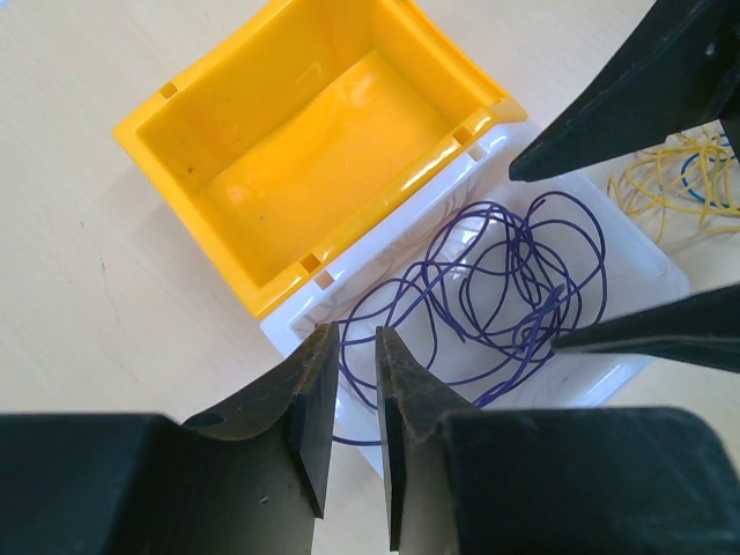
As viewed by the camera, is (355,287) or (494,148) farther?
(355,287)

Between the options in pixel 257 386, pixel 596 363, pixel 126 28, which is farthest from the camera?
pixel 126 28

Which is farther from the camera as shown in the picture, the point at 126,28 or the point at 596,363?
the point at 126,28

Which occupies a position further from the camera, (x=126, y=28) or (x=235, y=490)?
(x=126, y=28)

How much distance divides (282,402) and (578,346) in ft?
0.358

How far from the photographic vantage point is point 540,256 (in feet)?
0.879

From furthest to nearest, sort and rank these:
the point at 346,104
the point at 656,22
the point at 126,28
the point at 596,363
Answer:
the point at 126,28, the point at 346,104, the point at 596,363, the point at 656,22

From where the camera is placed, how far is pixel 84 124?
301 mm

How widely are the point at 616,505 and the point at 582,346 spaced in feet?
0.433

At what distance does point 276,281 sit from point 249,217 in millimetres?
101

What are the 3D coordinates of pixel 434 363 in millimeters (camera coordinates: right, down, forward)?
(35, 46, 263)

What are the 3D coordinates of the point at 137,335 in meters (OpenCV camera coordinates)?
(-0.147, 0.032, 0.279)

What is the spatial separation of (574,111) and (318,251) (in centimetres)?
11.1

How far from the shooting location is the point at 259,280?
20.3 centimetres

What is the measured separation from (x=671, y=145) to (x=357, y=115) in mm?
194

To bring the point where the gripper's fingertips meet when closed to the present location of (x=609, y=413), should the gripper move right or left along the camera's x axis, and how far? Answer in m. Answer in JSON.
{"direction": "right", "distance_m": 0.024}

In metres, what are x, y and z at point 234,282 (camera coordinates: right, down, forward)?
(-0.060, -0.001, 0.196)

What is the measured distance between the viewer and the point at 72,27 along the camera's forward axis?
1.022 ft

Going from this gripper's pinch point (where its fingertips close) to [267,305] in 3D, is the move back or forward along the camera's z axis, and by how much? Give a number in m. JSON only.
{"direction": "forward", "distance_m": 0.044}

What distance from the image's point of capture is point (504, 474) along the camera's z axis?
0.102ft

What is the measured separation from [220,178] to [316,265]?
130 mm

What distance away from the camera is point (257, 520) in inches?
2.29

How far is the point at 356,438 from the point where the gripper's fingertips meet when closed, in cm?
6.2

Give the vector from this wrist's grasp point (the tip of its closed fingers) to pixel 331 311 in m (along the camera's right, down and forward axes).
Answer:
(-0.016, -0.002, 0.083)

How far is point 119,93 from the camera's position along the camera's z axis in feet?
0.992

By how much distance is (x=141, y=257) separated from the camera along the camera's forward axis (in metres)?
0.286

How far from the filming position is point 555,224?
0.894ft
